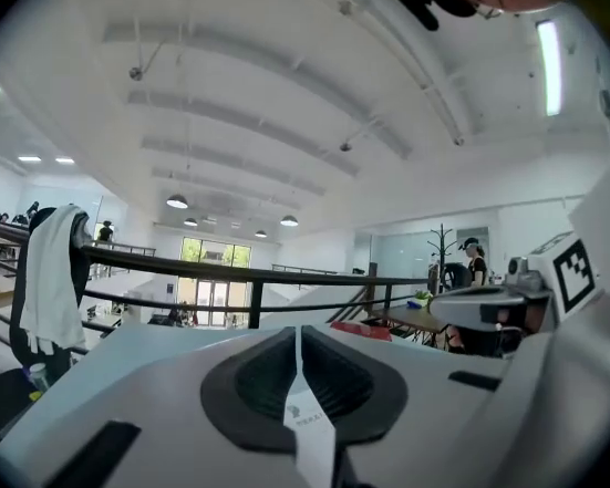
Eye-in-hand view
Is it the case that the spot at pixel x=259, y=107 lies farther from the camera than the spot at pixel x=409, y=110?
(1) No
(2) Yes
2
Is it the case that the spot at pixel x=376, y=143 lies farther from the camera than the spot at pixel x=233, y=154?
(1) No
(2) Yes
1
Is it the case that the spot at pixel x=247, y=190 lies farther from the camera than the spot at pixel x=227, y=157?
(1) Yes
(2) No
1
What's the distance to the spot at pixel x=265, y=131 from the camera position?
(1) 5.9 meters
(2) 3.2 meters
2
So how far is the spot at pixel x=247, y=190 from the spot at pixel x=259, y=107?
(1) 3.4 meters
(2) 11.5 meters
(3) 6.2 meters
1
Measure the straight-line distance from the spot at pixel x=227, y=157 to the spot at pixel x=376, y=143.
(1) 6.0 meters
(2) 3.9 meters
2
I'd like to know the distance between the spot at pixel x=233, y=154 and the spot at pixel x=265, y=131.
(1) 0.8 meters
(2) 0.5 meters
(3) 1.4 meters
(4) 0.3 meters
3
